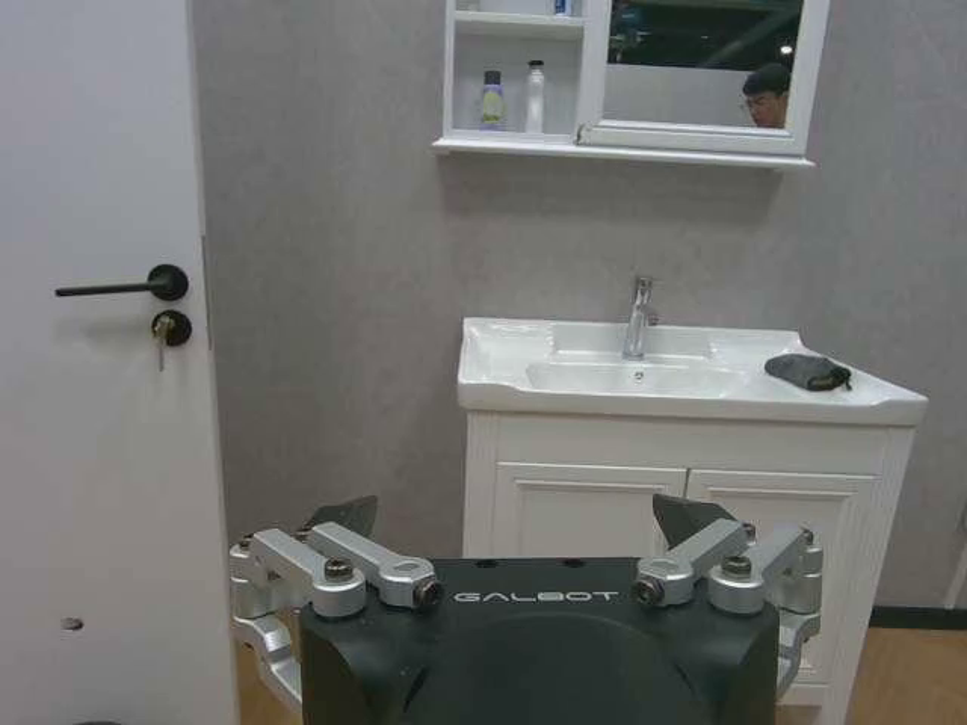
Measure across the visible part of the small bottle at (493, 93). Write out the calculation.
Real span ≈ 11.6 cm
Edge pixels: (493, 71), (493, 130)
Span in pixels = 130 − 71 = 59 px
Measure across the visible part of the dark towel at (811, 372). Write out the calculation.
Real span ≈ 16.1 cm
Edge pixels: (765, 368), (849, 377)
Span in pixels = √((849 − 765)² + (377 − 368)²) = 84 px
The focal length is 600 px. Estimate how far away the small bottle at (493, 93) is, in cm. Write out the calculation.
Distance from the camera = focal length × real span / span in pixels = 600 × 11.6 / 59 = 118.0 cm
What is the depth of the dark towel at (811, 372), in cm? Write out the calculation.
Distance from the camera = focal length × real span / span in pixels = 600 × 16.1 / 84 = 115.0 cm
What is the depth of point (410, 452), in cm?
147.2
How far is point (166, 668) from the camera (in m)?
0.963
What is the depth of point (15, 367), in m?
0.812
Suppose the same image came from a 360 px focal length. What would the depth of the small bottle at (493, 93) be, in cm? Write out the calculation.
Distance from the camera = focal length × real span / span in pixels = 360 × 11.6 / 59 = 70.8 cm
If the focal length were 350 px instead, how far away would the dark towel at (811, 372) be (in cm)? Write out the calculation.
Distance from the camera = focal length × real span / span in pixels = 350 × 16.1 / 84 = 67.1 cm
